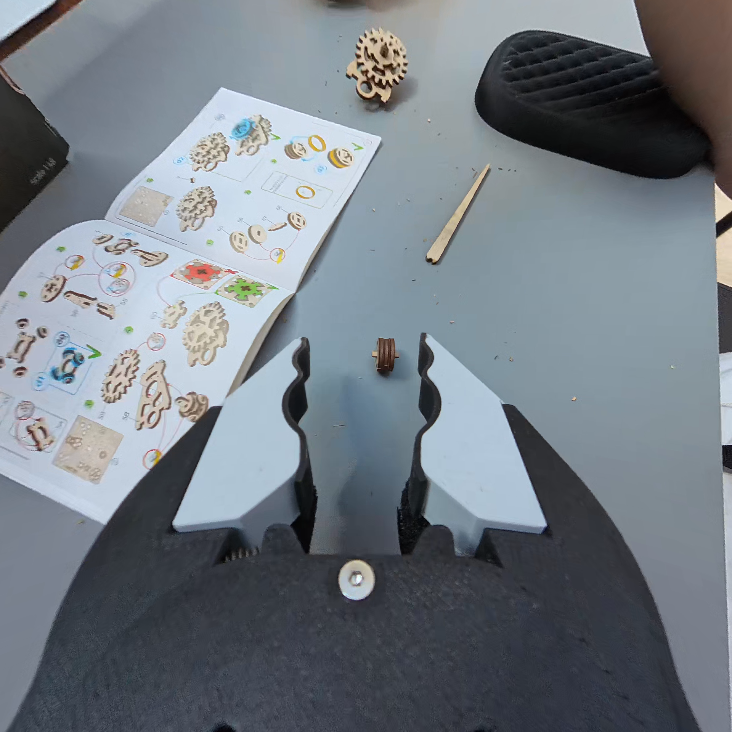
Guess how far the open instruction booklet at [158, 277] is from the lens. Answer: 17.8 cm or so.
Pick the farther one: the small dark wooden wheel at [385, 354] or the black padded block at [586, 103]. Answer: The black padded block is further away.
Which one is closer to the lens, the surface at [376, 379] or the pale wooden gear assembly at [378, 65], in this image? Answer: The surface at [376, 379], it seems.
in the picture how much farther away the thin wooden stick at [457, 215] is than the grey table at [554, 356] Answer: The thin wooden stick at [457, 215] is farther by 2.9 cm.
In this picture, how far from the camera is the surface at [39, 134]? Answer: 20.1 cm.
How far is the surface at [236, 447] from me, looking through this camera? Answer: Roughly 7.9 cm from the viewpoint.
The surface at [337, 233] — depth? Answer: Close to 21.2 cm.
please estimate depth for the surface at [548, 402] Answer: Roughly 17.8 cm.
